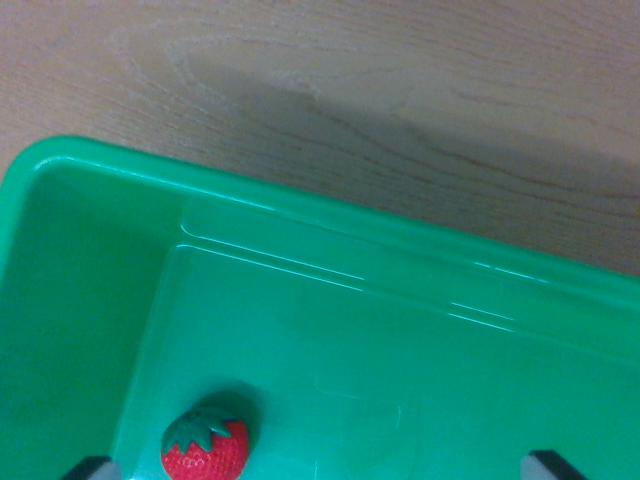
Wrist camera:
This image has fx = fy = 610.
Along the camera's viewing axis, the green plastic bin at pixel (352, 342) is 352 mm out.
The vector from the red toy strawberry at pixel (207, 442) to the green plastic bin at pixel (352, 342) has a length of 96 mm.
